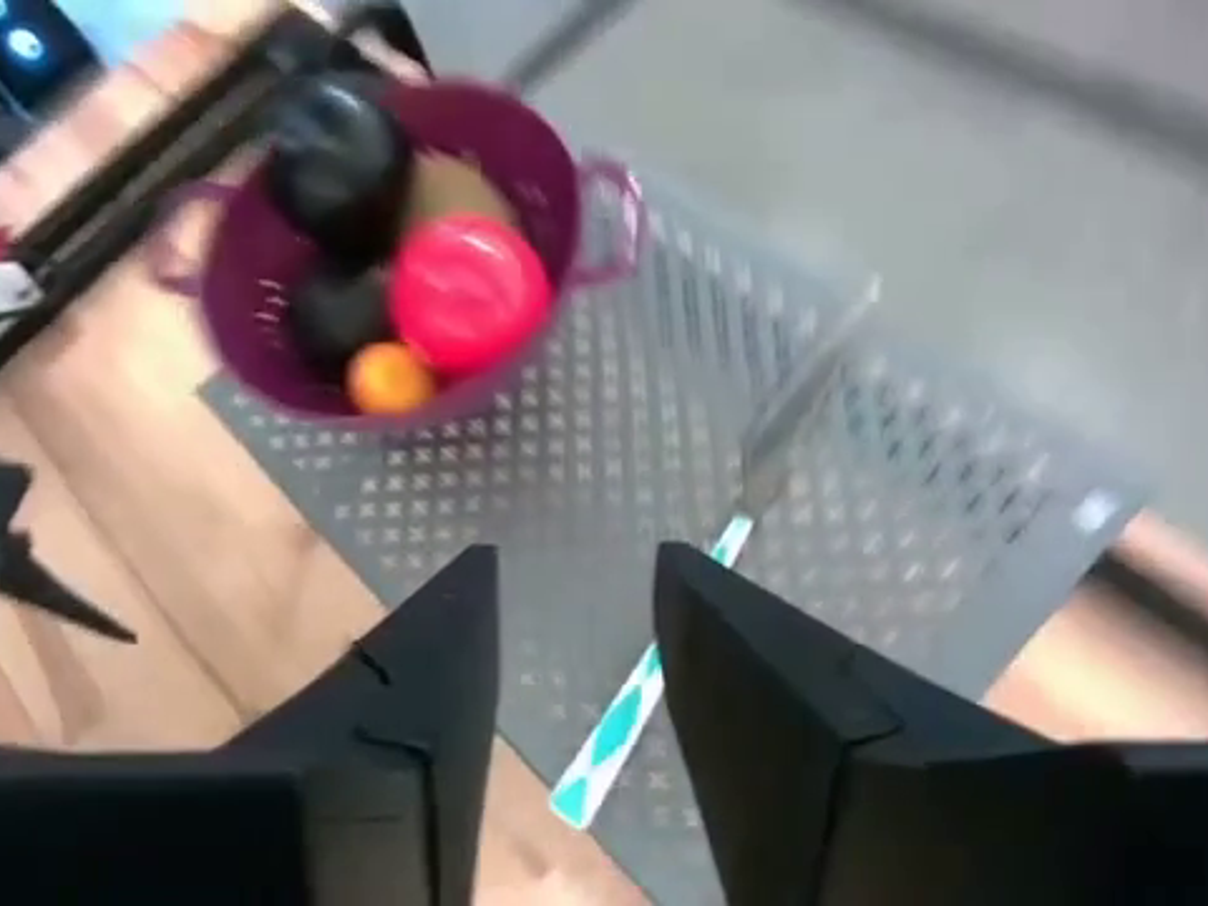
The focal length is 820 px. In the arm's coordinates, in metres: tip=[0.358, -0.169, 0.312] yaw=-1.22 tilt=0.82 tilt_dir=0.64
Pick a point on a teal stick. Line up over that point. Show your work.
Teal stick: at (627, 710)
Spot straight below the gripper: (710, 730)
Offset right in the picture ≈ -0.028 m
Offset up in the picture ≈ 0.007 m
Picture right, in the arm's axes = (cos(yaw), sin(yaw)) = (cos(-1.22), sin(-1.22)) = (0.344, -0.939)
Picture up, in the arm's axes = (-sin(yaw), cos(yaw)) = (0.939, 0.344)
Move = offset right × picture right + offset up × picture up = -0.028 × (0.344, -0.939) + 0.007 × (0.939, 0.344) = (-0.003, 0.029) m
Goal = tip + move = (0.358, -0.169) + (-0.003, 0.029) = (0.355, -0.140) m
Length of the move = √((-0.003)² + 0.029²) = 0.029 m
Lined up before the move (within 0.02 m)? 0.029 ≥ 0.02, so no
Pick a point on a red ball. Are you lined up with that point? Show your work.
Red ball: at (466, 288)
Spot straight below the gripper: (710, 730)
Offset right in the picture ≈ -0.061 m
Offset up in the picture ≈ 0.134 m
Picture right, in the arm's axes = (cos(yaw), sin(yaw)) = (cos(-1.22), sin(-1.22)) = (0.344, -0.939)
Picture up, in the arm's axes = (-sin(yaw), cos(yaw)) = (0.939, 0.344)
Move = offset right × picture right + offset up × picture up = -0.061 × (0.344, -0.939) + 0.134 × (0.939, 0.344) = (0.105, 0.103) m
Goal = tip + move = (0.358, -0.169) + (0.105, 0.103) = (0.463, -0.066) m
Length of the move = √(0.105² + 0.103²) = 0.147 m
Lined up (within 0.02 m)? 0.147 ≥ 0.02, so no
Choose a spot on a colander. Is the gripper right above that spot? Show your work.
Colander: at (572, 227)
Spot straight below the gripper: (710, 730)
Offset right in the picture ≈ -0.027 m
Offset up in the picture ≈ 0.167 m
Picture right, in the arm's axes = (cos(yaw), sin(yaw)) = (cos(-1.22), sin(-1.22)) = (0.344, -0.939)
Picture up, in the arm's axes = (-sin(yaw), cos(yaw)) = (0.939, 0.344)
Move = offset right × picture right + offset up × picture up = -0.027 × (0.344, -0.939) + 0.167 × (0.939, 0.344) = (0.148, 0.083) m
Goal = tip + move = (0.358, -0.169) + (0.148, 0.083) = (0.506, -0.086) m
Length of the move = √(0.148² + 0.083²) = 0.170 m
Lined up (within 0.02 m)? 0.170 ≥ 0.02, so no
